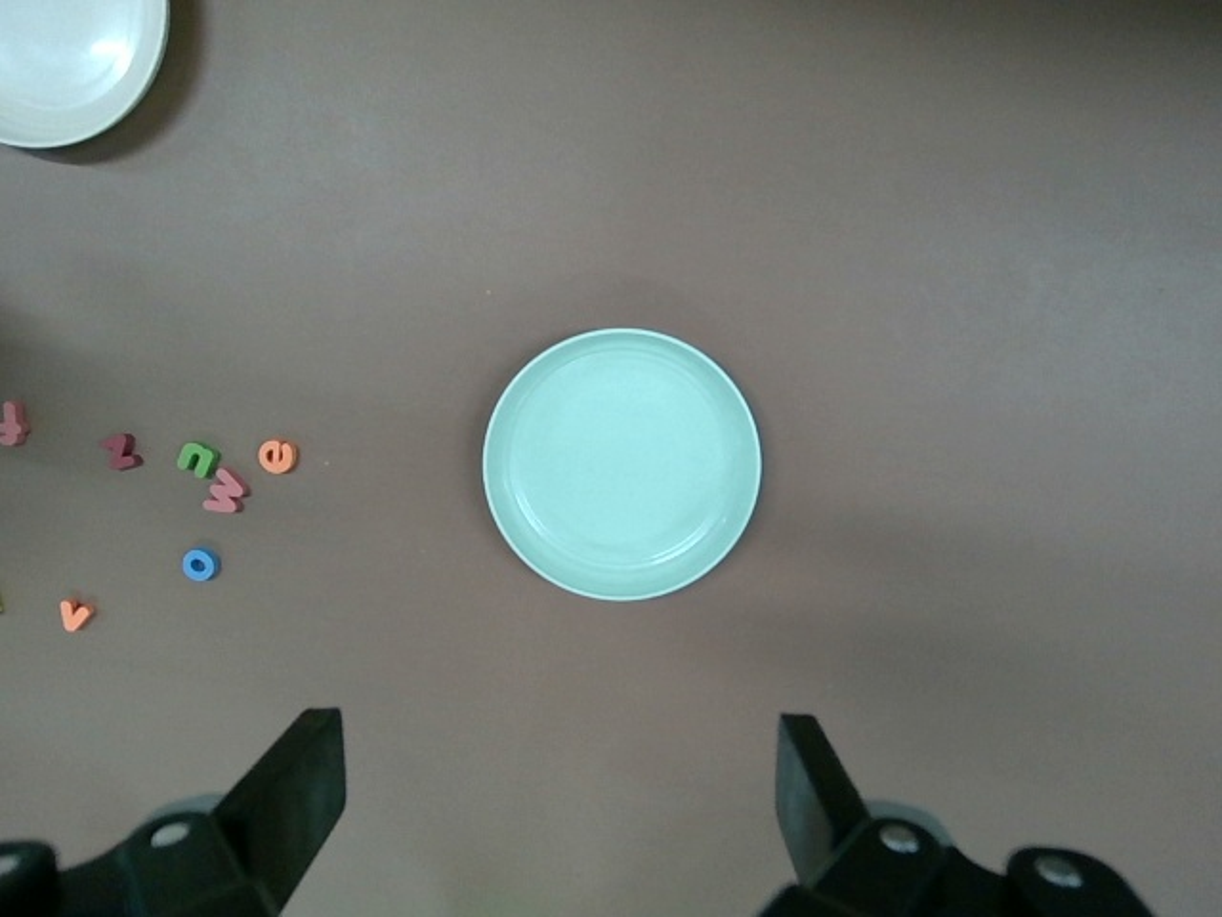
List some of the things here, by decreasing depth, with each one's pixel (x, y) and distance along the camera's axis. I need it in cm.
1. blue letter o: [199, 564]; 57.7 cm
2. turquoise plate: [619, 463]; 54.8 cm
3. white plate: [71, 69]; 50.6 cm

